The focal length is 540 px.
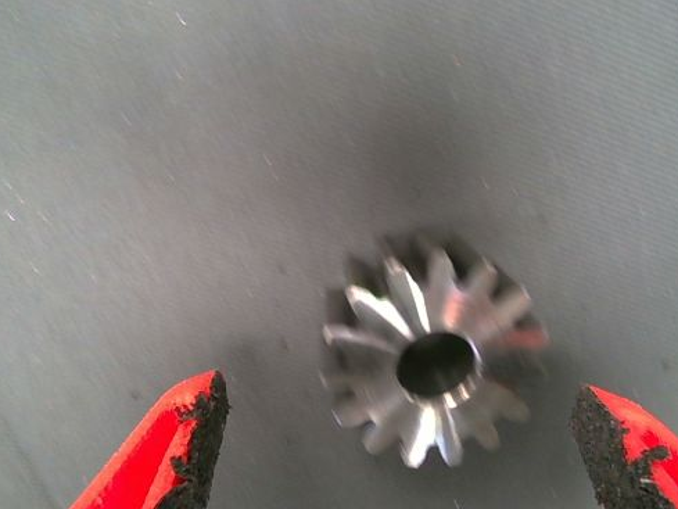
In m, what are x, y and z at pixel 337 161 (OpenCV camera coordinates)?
(0.000, -0.019, 0.109)

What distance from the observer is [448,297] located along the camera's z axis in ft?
0.37

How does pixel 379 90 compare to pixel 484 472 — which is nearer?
pixel 379 90

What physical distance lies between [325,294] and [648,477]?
0.219ft

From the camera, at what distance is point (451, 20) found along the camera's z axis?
0.10 meters

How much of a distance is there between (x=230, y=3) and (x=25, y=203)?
0.185ft

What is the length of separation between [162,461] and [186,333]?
0.05 m

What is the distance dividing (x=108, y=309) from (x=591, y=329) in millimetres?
106

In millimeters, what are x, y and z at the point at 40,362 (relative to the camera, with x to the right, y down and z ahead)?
(-64, 23, 117)

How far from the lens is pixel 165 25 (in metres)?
0.10

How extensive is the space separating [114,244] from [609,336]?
0.11m

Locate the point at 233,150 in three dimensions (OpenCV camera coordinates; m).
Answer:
(-0.021, -0.020, 0.107)

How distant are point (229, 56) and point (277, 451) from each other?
0.283 feet

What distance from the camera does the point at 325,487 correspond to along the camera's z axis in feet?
0.42

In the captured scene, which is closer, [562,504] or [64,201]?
[64,201]

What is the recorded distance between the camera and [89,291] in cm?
11.3

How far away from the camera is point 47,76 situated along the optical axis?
0.10 meters

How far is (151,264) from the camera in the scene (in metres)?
0.11

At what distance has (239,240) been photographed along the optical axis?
11.2cm

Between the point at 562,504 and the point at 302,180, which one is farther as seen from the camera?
the point at 562,504

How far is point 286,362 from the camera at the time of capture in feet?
0.39
